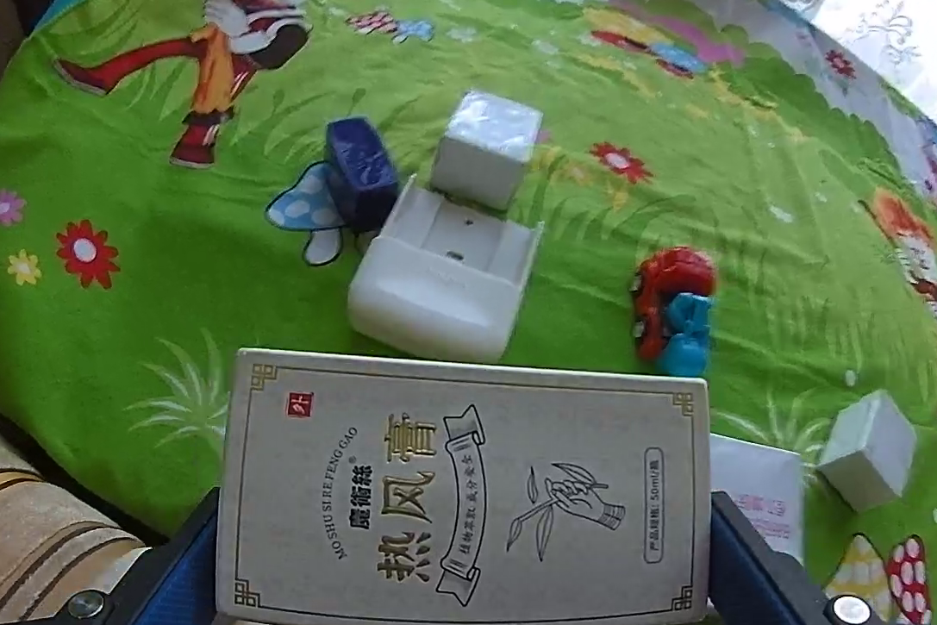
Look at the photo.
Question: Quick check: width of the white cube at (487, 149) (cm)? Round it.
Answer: 4cm

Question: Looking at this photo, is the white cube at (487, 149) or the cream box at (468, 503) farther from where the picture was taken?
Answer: The white cube

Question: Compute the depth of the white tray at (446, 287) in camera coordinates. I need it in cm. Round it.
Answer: 20cm

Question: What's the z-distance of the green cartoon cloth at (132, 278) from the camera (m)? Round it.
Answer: 0.20m

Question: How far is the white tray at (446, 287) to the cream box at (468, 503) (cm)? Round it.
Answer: 12cm

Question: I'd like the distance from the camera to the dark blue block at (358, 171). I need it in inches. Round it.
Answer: 9in

